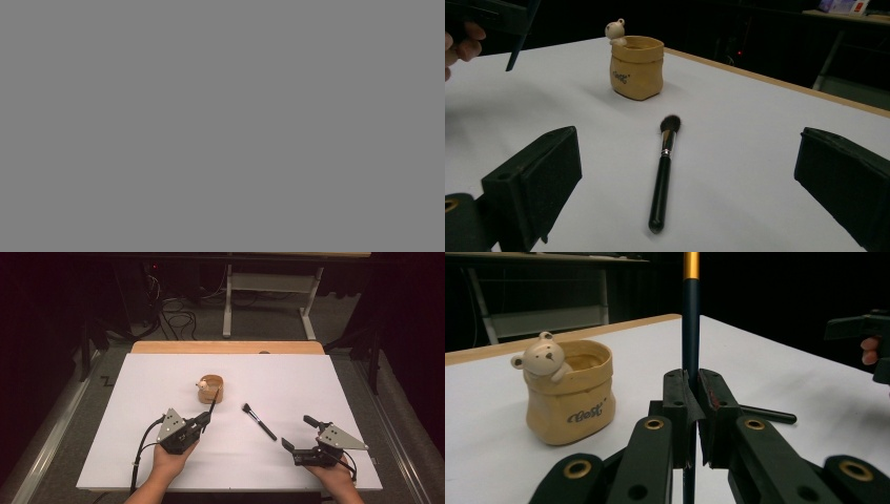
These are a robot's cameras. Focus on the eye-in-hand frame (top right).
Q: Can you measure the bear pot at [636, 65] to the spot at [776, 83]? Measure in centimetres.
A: 32.1
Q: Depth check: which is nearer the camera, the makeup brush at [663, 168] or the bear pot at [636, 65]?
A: makeup brush
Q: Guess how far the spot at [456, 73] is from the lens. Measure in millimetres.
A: 384
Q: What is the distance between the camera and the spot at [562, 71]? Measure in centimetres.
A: 42.7
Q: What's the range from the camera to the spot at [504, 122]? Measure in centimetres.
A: 27.6
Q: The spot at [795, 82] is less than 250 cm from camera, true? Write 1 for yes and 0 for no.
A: 1
